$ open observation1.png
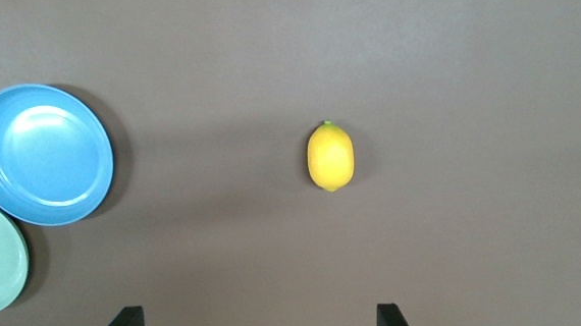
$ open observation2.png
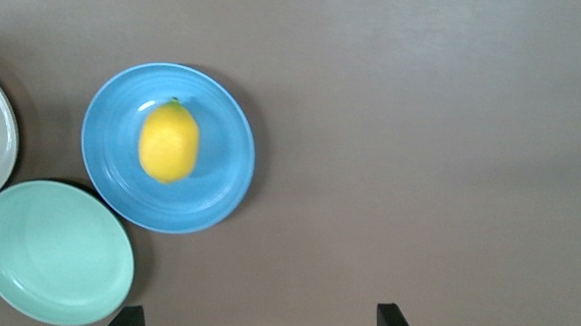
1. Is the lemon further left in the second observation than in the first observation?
yes
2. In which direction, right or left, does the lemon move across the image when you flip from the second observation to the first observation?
right
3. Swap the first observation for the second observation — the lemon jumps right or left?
left
